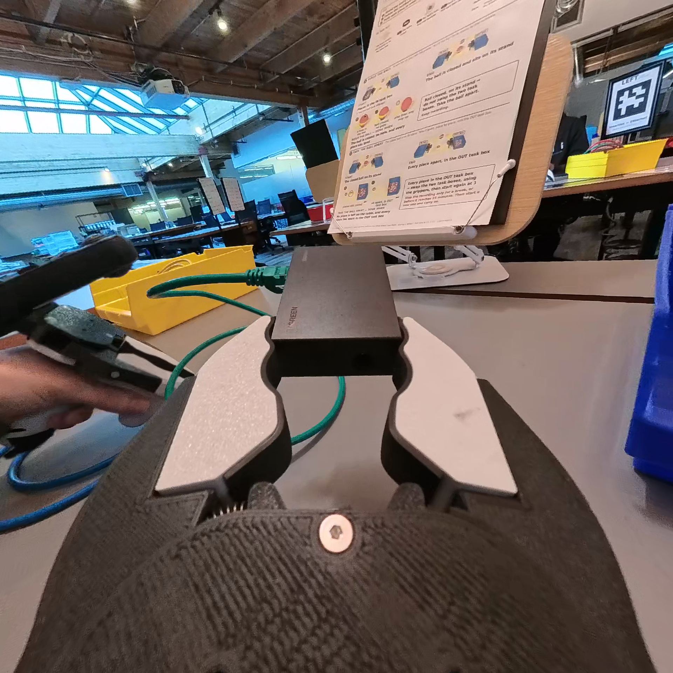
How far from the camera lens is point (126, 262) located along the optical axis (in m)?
0.23

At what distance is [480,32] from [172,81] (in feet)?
18.23

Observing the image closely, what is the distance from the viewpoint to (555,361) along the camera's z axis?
262mm

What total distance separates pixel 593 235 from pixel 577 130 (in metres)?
1.55

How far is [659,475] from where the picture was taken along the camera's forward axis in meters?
0.15

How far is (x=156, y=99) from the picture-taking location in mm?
4219

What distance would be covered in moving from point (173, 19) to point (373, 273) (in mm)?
5659

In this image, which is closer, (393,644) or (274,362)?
(393,644)

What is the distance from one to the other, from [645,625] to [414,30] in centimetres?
68.6

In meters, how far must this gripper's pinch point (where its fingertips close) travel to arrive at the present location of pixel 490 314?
0.30

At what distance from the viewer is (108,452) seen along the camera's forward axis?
26.2 cm

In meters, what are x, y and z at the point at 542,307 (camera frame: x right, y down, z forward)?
(0.261, -0.037, 0.358)

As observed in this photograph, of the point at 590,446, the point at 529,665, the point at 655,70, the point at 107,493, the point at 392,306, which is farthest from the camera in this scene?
the point at 655,70

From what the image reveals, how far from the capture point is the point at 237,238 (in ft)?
11.64

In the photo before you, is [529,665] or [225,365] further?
[225,365]

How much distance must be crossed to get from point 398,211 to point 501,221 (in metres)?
0.15

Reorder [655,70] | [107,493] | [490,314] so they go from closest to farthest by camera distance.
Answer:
[107,493] → [490,314] → [655,70]

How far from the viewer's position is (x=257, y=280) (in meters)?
0.17

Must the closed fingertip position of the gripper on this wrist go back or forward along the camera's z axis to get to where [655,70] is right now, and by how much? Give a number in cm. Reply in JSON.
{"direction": "forward", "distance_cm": 139.0}

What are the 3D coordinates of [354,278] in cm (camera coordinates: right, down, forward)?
(0.9, -2.8, 13.9)

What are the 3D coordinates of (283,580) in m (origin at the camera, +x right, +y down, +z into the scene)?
(-0.008, 0.038, 0.045)

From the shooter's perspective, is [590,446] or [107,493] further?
[590,446]

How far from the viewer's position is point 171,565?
0.05 meters

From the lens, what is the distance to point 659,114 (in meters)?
2.06

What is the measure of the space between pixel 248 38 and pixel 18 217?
16.262 ft

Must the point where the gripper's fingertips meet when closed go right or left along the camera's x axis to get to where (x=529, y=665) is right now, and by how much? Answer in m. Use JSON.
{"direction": "right", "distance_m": 0.025}

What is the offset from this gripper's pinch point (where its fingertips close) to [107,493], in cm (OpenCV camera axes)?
(-4.8, 4.1, -8.5)
